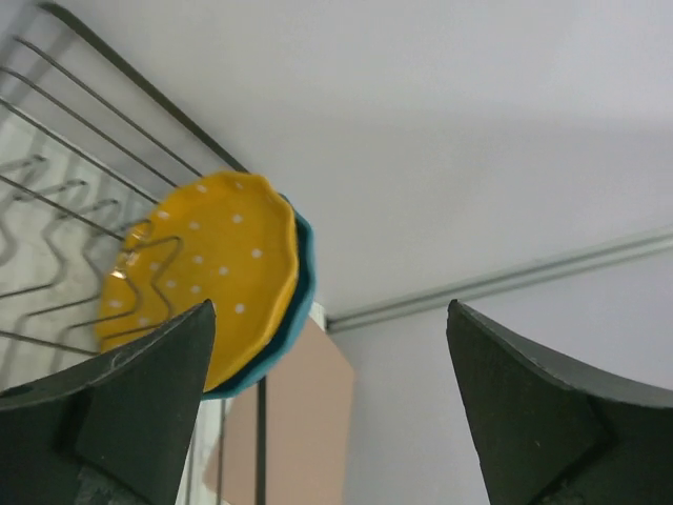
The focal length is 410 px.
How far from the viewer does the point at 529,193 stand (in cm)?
50.4

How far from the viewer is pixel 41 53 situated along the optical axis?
0.967 ft

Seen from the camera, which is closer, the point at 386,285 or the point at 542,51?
the point at 542,51

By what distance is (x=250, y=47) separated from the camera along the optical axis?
0.316 m

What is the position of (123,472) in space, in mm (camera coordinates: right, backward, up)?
(-44, -85, -46)

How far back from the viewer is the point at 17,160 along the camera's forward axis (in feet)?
1.076

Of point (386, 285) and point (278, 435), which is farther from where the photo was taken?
point (386, 285)

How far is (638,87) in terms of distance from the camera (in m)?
0.372

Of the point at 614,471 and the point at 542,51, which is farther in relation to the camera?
the point at 542,51

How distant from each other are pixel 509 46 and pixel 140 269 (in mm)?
356

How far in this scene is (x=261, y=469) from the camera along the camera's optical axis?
467 mm

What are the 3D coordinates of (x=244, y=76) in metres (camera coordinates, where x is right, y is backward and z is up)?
(-0.074, -0.338, 0.146)

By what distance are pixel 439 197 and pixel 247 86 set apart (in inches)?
10.33

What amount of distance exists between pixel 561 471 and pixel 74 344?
1.183ft

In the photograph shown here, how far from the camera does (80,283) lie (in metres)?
0.350

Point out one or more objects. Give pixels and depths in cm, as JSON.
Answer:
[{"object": "pink-brown board", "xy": [305, 420], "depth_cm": 56.7}, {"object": "orange plate", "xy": [200, 263], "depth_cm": 32.3}, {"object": "blue plate", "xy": [300, 289], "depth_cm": 30.8}]

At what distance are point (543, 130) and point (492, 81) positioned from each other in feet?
0.311

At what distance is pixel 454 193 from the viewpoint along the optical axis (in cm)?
49.5
